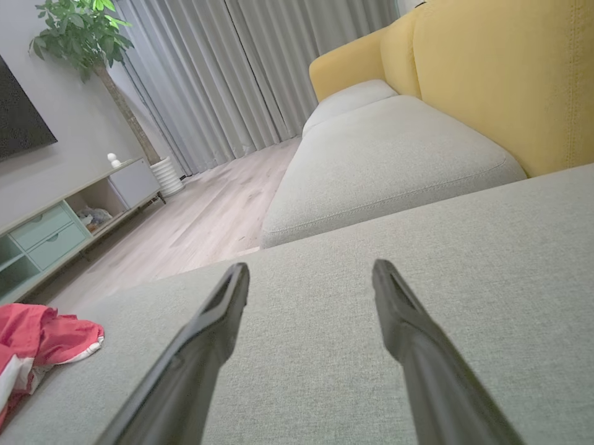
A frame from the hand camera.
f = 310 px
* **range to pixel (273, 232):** 69.0 centimetres
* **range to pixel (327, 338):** 27.6 centimetres
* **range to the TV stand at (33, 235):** 195.8 centimetres
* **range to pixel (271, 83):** 365.0 centimetres
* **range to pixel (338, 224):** 63.6 centimetres
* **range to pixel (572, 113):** 46.9 centimetres
